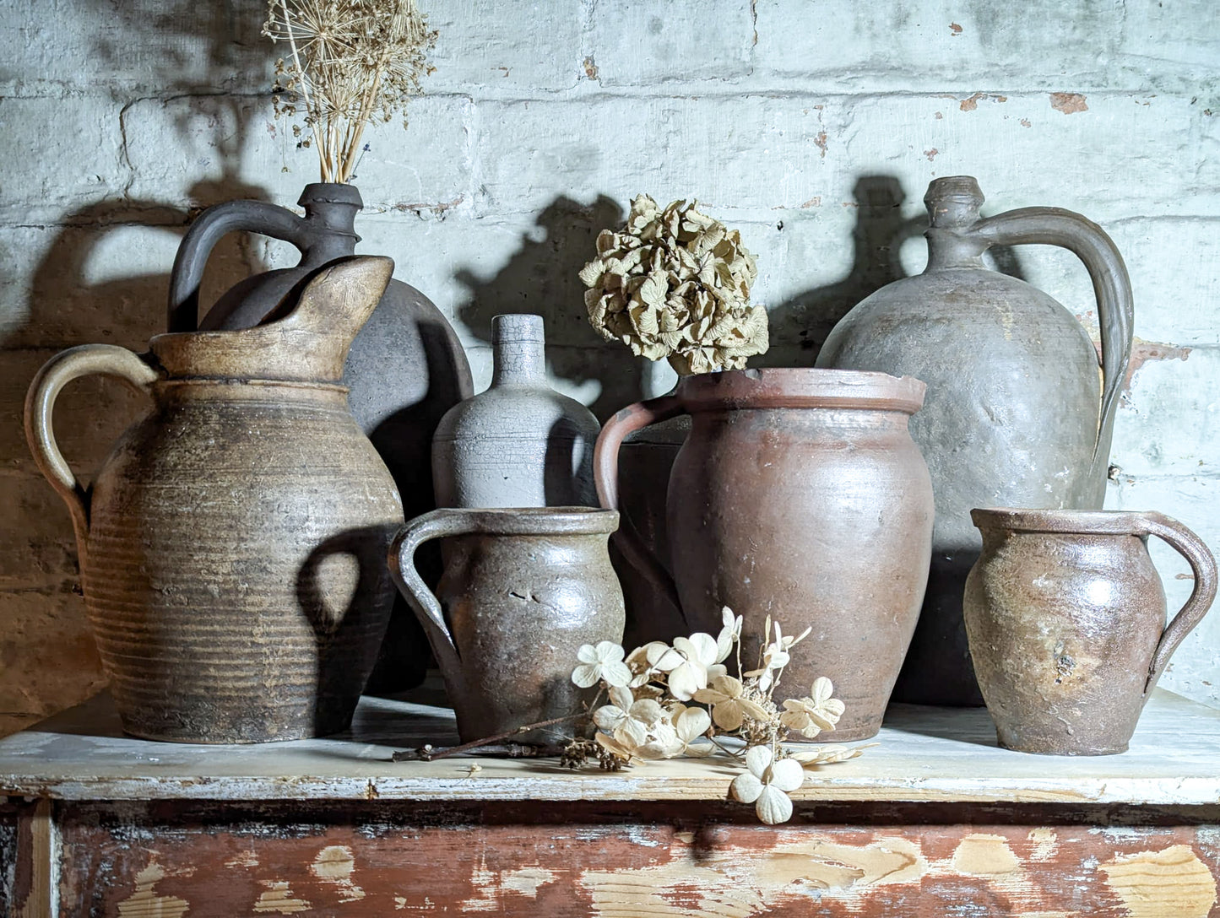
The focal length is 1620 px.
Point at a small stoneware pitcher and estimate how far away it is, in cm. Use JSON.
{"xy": [514, 610], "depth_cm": 90.1}
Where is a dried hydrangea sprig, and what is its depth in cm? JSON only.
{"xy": [729, 704], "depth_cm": 88.7}
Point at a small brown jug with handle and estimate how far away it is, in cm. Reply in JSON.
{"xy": [235, 521], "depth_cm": 92.5}
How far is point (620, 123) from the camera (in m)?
1.232
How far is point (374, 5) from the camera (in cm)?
111.4
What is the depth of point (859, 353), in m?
1.093
